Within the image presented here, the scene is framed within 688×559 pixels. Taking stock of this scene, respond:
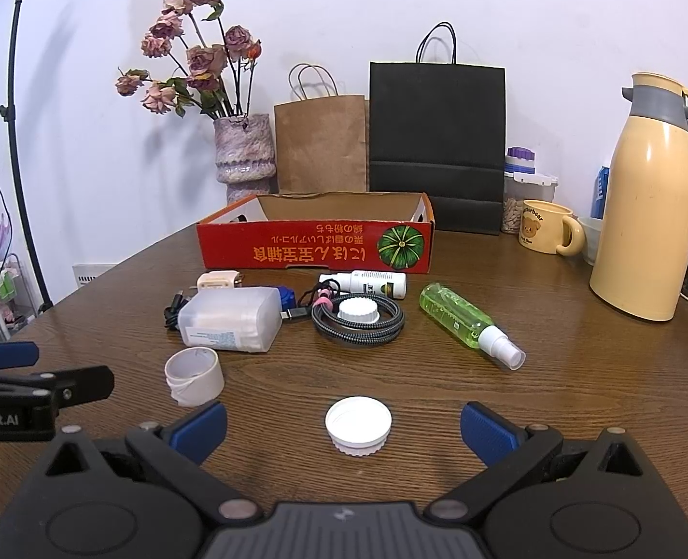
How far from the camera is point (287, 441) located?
216mm

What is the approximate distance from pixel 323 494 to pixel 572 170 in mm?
799

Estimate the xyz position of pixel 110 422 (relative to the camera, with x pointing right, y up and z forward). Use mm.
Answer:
(-185, -107, 223)

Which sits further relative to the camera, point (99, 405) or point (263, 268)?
point (263, 268)

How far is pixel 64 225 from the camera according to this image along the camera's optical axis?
1086mm

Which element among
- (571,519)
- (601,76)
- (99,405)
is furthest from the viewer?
(601,76)

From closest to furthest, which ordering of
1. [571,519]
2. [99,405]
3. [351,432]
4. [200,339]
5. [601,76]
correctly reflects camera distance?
[571,519], [351,432], [99,405], [200,339], [601,76]

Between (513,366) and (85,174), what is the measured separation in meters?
1.327

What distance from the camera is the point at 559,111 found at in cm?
61.4

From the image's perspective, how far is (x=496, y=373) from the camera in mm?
273

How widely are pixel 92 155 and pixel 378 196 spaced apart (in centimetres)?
97.8

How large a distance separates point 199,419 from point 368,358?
0.210 meters

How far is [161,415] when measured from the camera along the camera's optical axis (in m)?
0.234

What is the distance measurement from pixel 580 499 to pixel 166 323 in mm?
381

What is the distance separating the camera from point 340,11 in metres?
0.640

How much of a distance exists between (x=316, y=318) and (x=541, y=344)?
0.220 m

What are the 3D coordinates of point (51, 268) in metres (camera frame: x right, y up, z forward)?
(-1.296, 0.095, 1.206)

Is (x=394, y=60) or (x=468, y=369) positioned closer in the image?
(x=468, y=369)

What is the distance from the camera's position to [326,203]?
0.678 m

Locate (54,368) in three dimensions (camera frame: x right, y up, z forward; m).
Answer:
(-0.314, -0.085, 0.286)

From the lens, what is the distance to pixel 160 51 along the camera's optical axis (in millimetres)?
594

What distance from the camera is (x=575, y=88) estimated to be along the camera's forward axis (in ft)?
1.905

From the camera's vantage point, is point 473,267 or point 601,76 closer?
point 473,267
